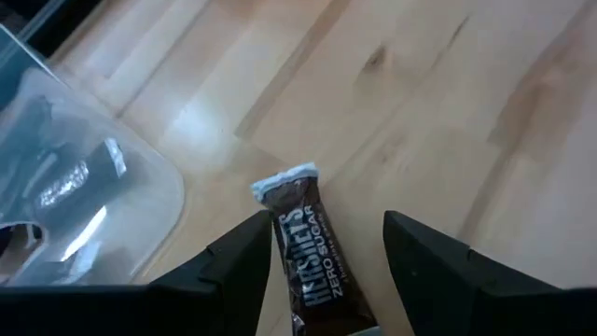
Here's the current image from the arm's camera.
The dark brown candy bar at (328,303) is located 1.1 in from the end effector's fingertips.
